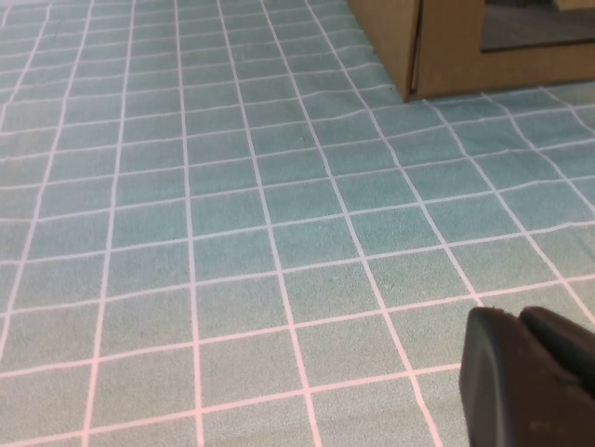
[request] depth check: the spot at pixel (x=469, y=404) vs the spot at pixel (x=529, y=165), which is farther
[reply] the spot at pixel (x=529, y=165)
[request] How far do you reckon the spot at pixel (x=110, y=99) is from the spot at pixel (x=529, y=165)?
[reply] about 12.0 inches
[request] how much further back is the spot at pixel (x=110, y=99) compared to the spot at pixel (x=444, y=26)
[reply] about 3.0 inches
